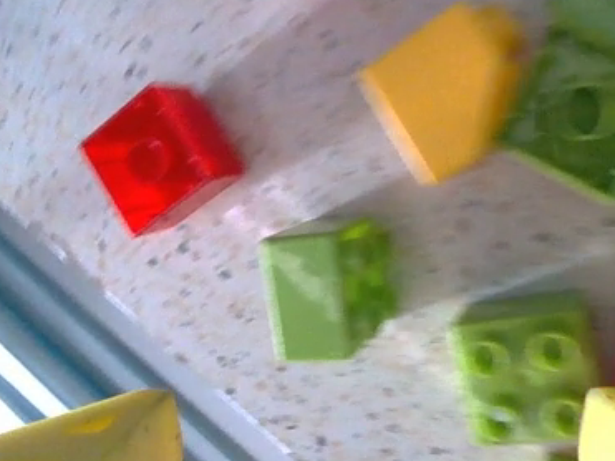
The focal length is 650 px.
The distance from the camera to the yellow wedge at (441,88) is 5.5 inches.
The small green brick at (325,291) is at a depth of 6.2 inches.
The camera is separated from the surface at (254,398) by 8.2 inches.
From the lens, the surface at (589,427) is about 3.5 inches away.
